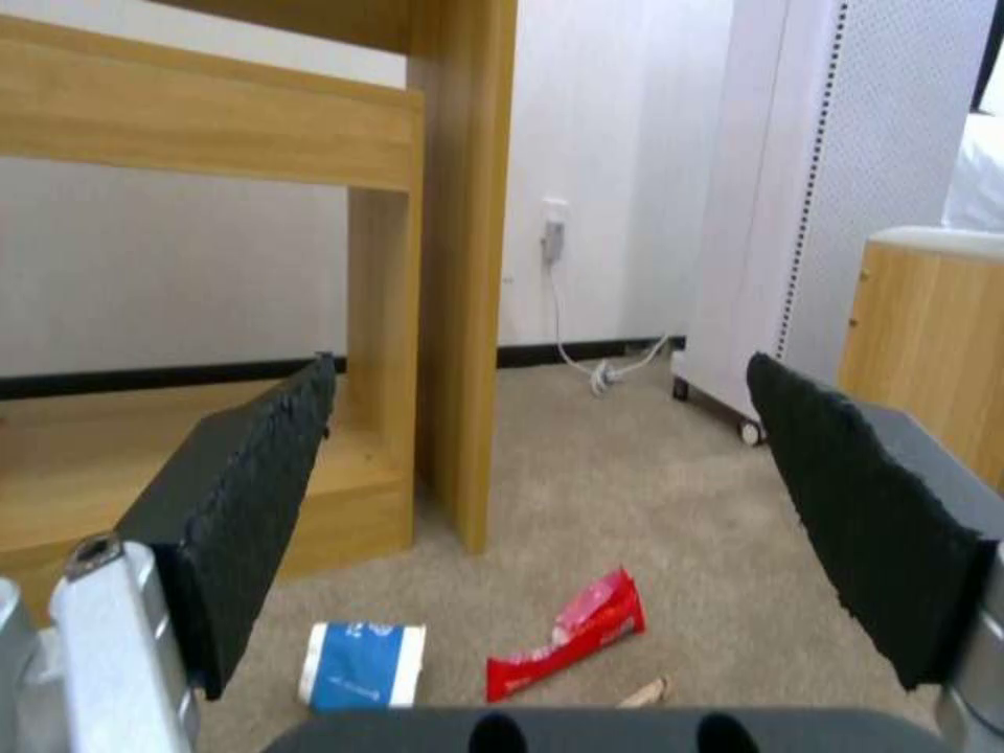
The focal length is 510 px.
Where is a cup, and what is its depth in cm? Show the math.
Position in the image: (361, 666)
Opposite edges: (302, 666), (421, 666)
Apparent span = 421 - 302 = 119 px
Physical span: about 12.8 cm
Distance = focal length * physical span / apparent span = 510 * 12.8 / 119 = 54.9 cm
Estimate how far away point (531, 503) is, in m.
0.955
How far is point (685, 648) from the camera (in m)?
0.713
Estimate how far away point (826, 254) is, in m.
1.142
